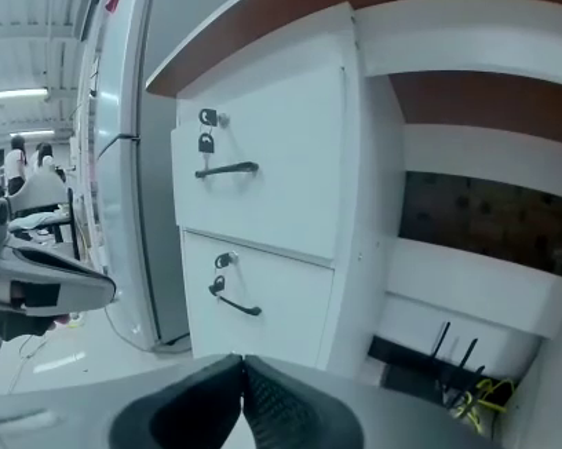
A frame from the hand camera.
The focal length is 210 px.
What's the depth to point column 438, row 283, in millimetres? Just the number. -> 471
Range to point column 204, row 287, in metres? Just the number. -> 0.352
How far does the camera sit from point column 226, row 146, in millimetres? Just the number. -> 250
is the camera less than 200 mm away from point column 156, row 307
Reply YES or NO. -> NO
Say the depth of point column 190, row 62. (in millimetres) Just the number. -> 252
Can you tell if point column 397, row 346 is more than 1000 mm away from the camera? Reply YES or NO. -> NO
